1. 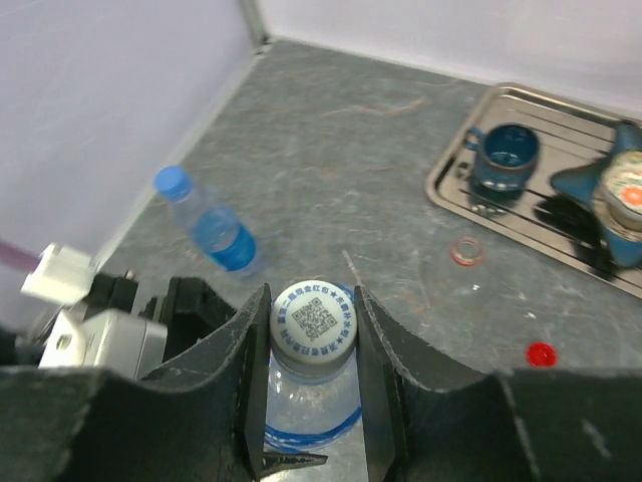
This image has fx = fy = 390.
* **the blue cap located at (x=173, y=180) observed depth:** 0.39 m
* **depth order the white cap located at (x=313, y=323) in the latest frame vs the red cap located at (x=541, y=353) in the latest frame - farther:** The red cap
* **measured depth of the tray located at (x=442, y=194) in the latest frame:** 0.57 m
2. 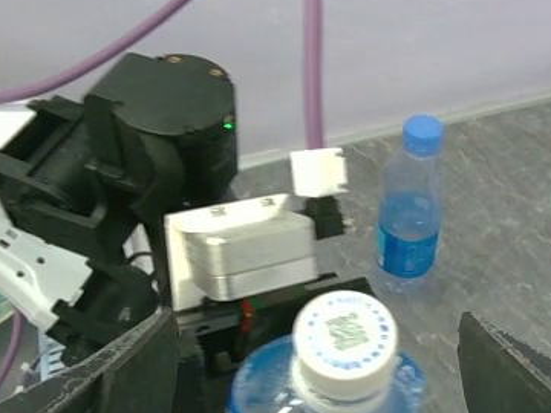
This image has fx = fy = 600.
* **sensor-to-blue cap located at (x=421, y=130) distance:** 0.49 m
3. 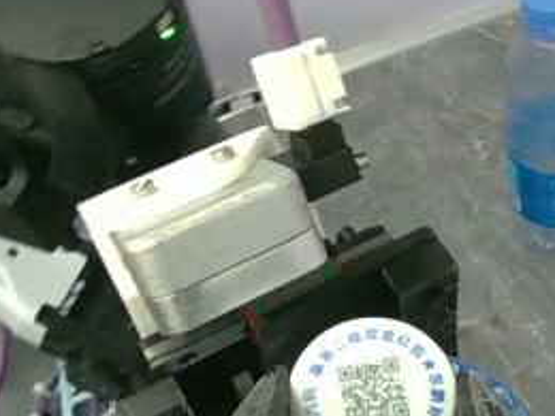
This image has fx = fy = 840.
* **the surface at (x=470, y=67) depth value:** 0.72 m
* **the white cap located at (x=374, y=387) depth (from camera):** 0.13 m
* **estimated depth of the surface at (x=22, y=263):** 0.49 m
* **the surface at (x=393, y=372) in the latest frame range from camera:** 0.14 m
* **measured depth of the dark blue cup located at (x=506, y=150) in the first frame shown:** 0.54 m
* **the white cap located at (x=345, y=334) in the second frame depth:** 0.17 m
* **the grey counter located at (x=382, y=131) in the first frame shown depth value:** 0.65 m
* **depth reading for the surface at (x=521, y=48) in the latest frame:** 0.46 m
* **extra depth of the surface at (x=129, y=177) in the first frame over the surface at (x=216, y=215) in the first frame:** 0.25 m
